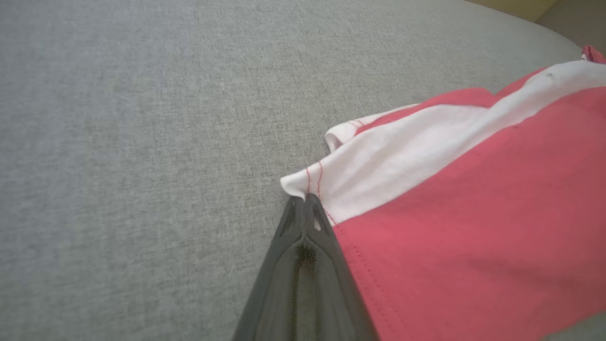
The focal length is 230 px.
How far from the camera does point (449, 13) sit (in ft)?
0.814

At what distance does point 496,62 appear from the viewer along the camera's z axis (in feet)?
0.684

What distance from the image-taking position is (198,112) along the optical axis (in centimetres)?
11.0

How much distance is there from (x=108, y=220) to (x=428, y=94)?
18.9cm

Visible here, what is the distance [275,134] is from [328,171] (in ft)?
0.110

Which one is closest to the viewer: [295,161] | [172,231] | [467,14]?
[172,231]

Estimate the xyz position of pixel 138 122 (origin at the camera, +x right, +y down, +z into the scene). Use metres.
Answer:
(-0.073, -0.026, 0.101)

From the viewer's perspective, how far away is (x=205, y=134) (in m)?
0.105

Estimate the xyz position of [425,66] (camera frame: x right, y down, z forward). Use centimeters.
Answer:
(9.3, -8.7, 17.3)

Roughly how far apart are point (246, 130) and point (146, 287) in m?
0.075

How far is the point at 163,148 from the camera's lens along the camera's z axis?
0.098m

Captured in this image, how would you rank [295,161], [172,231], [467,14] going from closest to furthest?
[172,231], [295,161], [467,14]

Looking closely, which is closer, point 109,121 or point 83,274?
point 83,274

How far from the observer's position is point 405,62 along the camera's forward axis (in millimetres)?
169

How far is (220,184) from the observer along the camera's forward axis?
9.7 cm

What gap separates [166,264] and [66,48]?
0.126 meters

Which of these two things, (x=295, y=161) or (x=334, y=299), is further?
(x=295, y=161)

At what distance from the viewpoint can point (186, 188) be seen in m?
0.093

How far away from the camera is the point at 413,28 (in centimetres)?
20.1

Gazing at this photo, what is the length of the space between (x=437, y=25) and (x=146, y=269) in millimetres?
293

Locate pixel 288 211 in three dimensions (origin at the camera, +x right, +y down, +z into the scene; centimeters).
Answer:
(-0.6, 1.2, 9.1)
